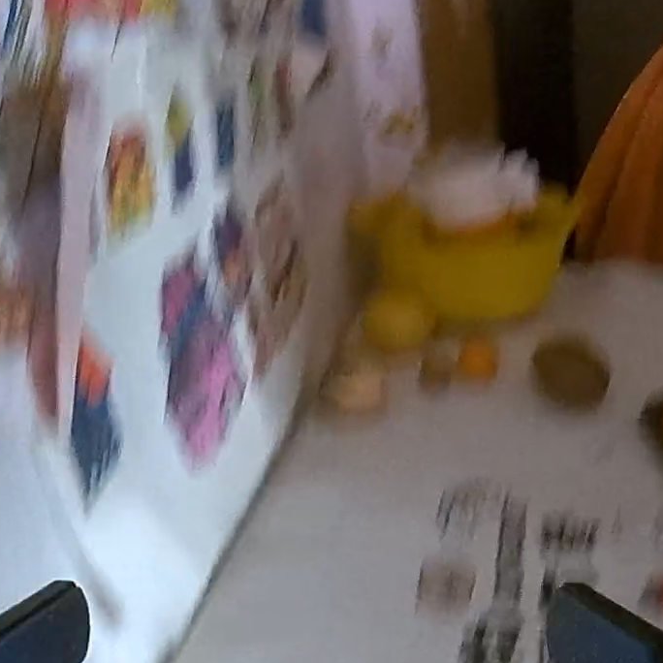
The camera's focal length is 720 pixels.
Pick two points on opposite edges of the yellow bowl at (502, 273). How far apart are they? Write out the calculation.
Real size ≈ 16.8 cm
Opposite edges: (379, 262), (563, 251)
Size in pixels = √((563 − 379)² + (262 − 251)²) = 184 px
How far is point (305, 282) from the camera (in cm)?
54.6
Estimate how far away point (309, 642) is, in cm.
37.1
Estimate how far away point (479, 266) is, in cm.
58.8
